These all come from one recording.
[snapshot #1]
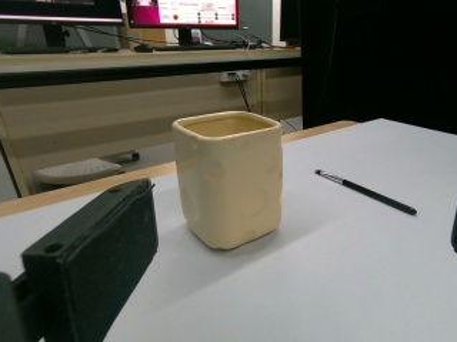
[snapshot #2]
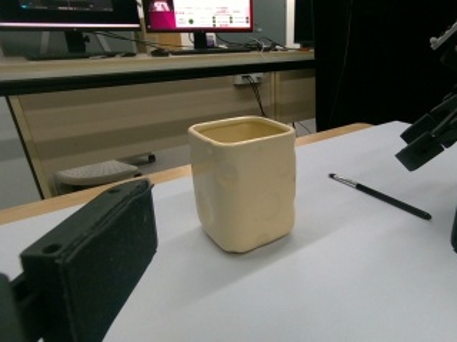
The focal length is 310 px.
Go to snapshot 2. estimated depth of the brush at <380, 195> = 38.0 cm
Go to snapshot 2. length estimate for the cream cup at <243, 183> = 13.4 cm
